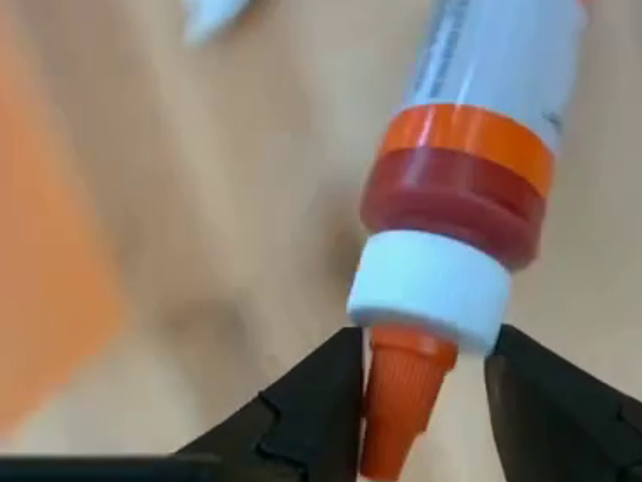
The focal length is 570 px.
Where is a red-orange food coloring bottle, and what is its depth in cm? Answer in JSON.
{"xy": [488, 96], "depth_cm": 9.6}
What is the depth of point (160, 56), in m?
0.167
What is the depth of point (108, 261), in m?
0.184
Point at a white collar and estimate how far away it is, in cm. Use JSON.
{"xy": [418, 301], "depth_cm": 8.9}
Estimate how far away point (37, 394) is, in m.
0.201
